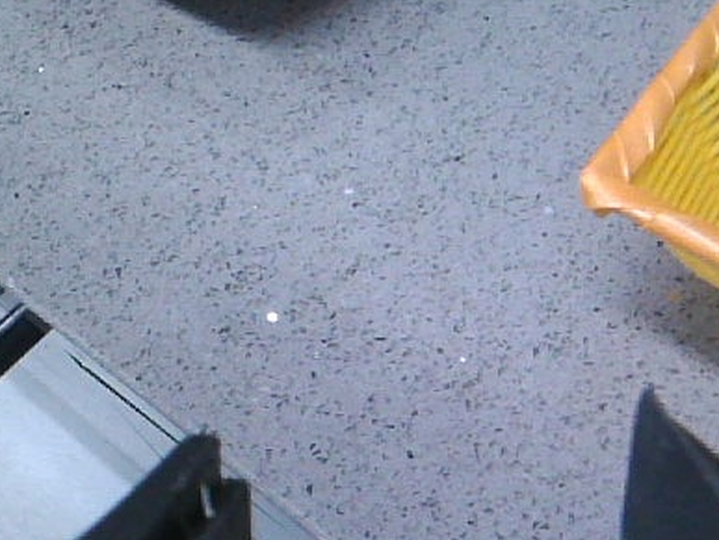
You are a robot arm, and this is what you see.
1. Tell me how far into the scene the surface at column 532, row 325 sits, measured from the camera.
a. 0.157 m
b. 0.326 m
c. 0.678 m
b
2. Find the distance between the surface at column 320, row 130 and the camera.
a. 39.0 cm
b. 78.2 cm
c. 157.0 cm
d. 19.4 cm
a
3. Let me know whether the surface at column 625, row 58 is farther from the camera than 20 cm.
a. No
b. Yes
b
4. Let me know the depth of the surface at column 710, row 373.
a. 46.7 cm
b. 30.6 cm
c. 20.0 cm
b
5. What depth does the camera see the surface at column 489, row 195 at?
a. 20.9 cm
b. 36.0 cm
b
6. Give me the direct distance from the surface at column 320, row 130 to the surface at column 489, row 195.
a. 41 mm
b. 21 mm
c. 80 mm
c
